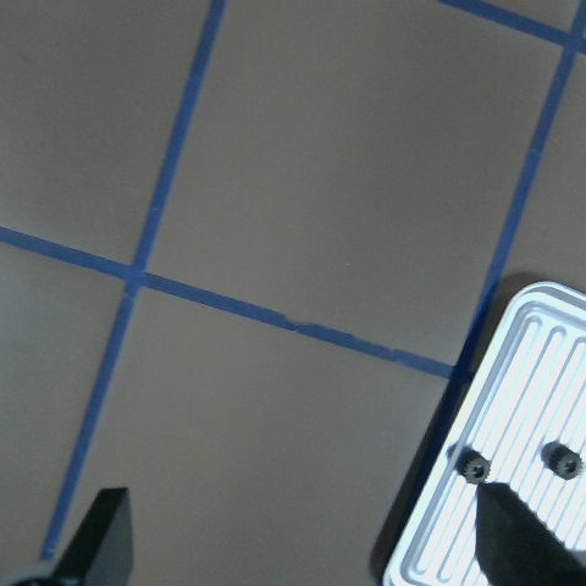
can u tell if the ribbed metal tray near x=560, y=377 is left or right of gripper right
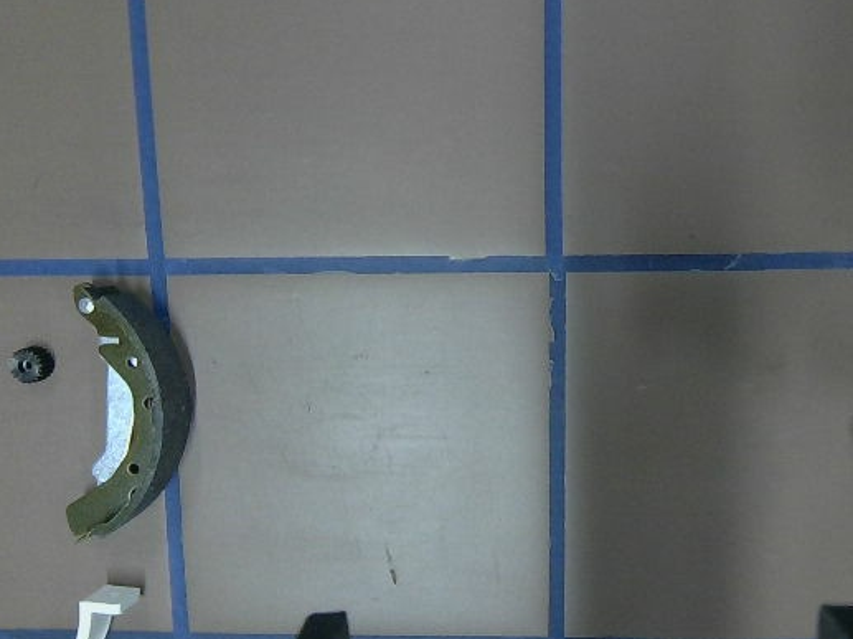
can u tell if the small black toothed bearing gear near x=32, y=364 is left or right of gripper left
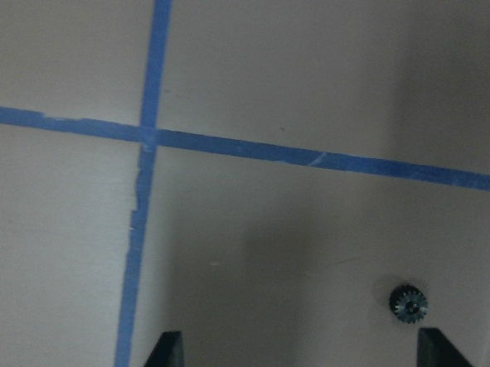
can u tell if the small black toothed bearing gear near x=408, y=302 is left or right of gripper right
